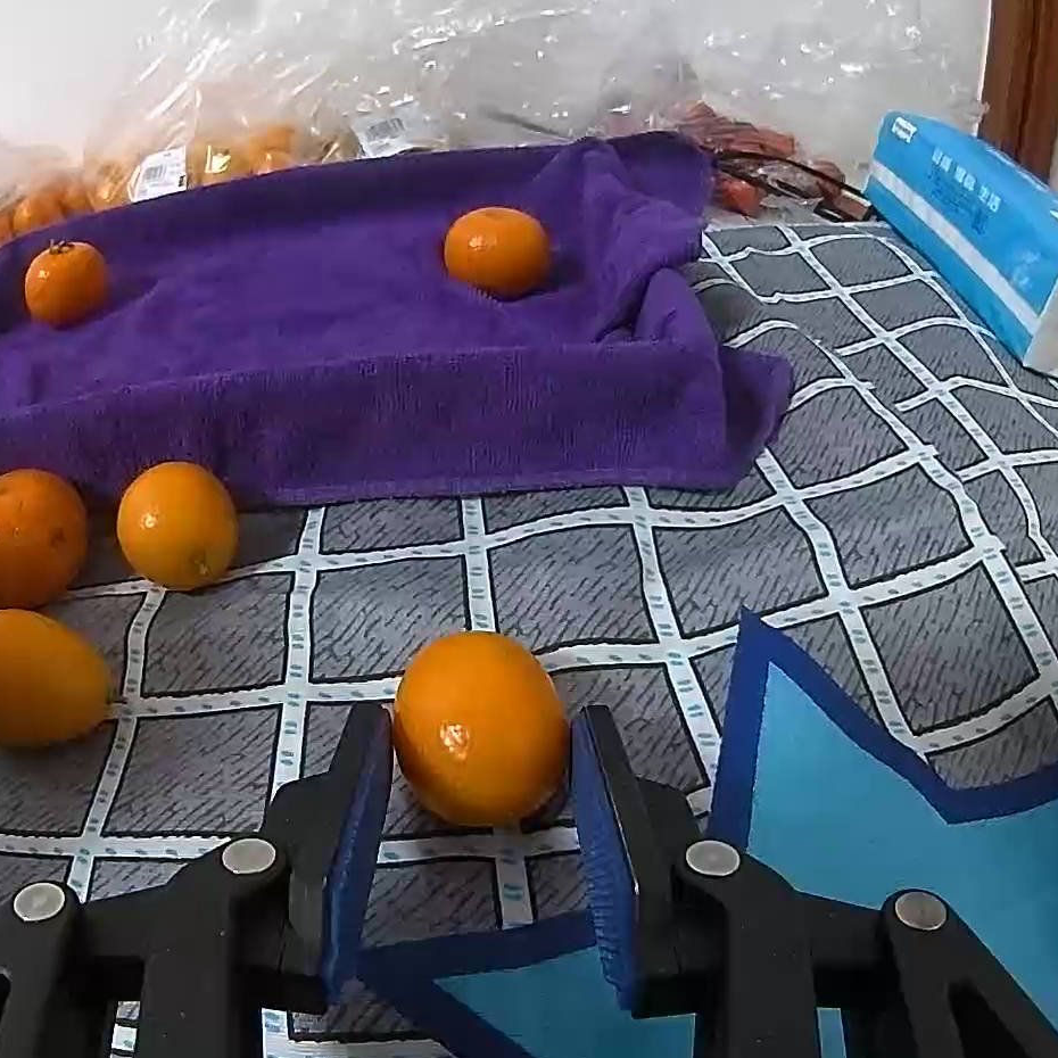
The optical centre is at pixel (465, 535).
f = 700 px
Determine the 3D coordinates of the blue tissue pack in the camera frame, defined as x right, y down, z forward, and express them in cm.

20.8, -11.5, 19.6

